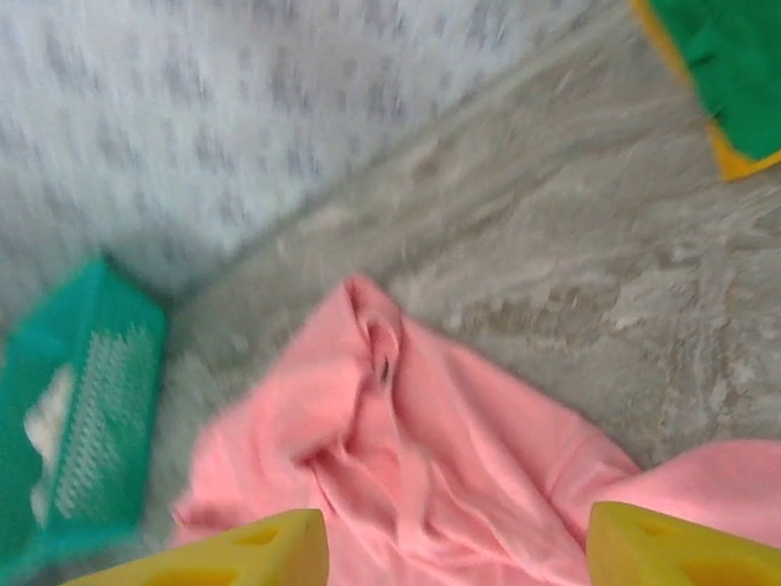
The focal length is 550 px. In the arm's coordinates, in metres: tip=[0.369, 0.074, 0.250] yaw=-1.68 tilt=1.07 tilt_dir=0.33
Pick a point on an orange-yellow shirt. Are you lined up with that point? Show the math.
Orange-yellow shirt: pixel (731, 158)
Where the gripper would land if lowered vertically: (755, 571)
Offset right in the image ≈ 0.044 m (as if seen from straight overhead; perspective puts the point's pixel left of the landing spot)
Offset up in the image ≈ 0.214 m
Image right, in the arm's axes = (cos(yaw), sin(yaw)) = (cos(-1.68), sin(-1.68)) = (-0.109, -0.994)
Image up, in the arm's axes = (-sin(yaw), cos(yaw)) = (0.994, -0.109)
Move = offset right × image right + offset up × image up = 0.044 × (-0.109, -0.994) + 0.214 × (0.994, -0.109) = (0.208, -0.067) m
New position = tip + move = (0.369, 0.074) + (0.208, -0.067) = (0.577, 0.007) m
Distance to move = √(0.208² + (-0.067)²) = 0.219 m
Lined up (within 0.02 m)? 0.219 ≥ 0.02, so no
